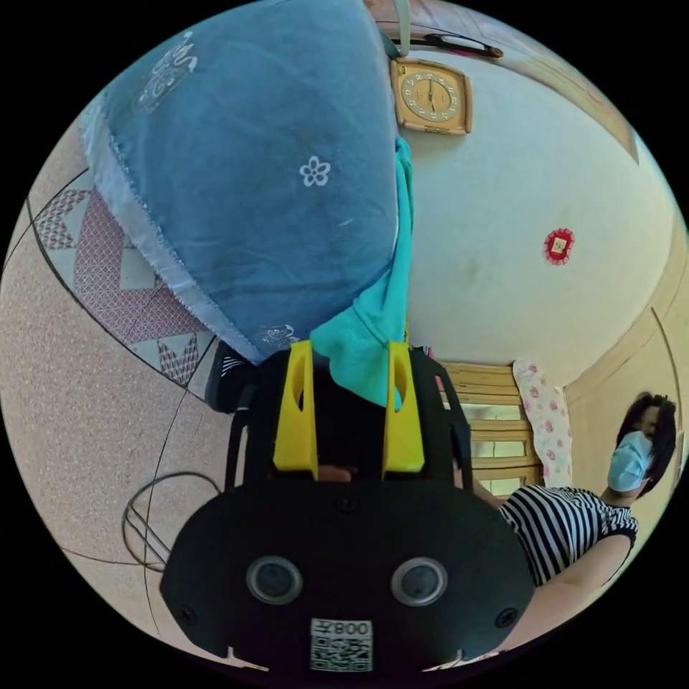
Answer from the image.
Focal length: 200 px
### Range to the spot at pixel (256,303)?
0.9 feet.

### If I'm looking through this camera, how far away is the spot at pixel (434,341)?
6.6 feet.

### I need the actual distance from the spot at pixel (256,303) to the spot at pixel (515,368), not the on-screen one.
8.9 feet.

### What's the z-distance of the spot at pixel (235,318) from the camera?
1.0 feet.

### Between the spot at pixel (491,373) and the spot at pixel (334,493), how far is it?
8.5 feet.

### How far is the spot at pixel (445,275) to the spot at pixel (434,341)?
2.8 feet.

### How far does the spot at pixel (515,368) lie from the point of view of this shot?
6.2 feet.

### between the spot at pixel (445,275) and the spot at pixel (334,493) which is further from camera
The spot at pixel (445,275).

